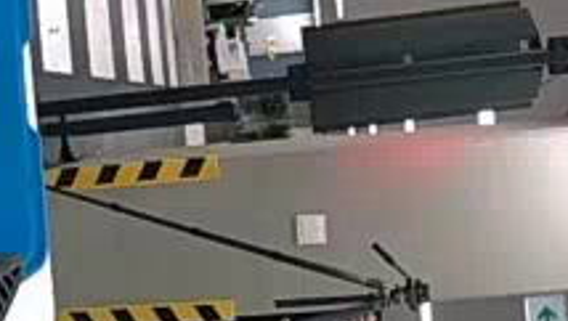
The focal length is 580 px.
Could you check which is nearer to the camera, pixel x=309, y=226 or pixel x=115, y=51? Pixel x=309, y=226.
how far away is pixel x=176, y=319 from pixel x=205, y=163 0.69 metres.
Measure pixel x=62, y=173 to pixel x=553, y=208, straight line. 2.13 metres.
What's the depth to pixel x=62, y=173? 2.55 metres.
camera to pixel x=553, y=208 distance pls 2.57 metres.
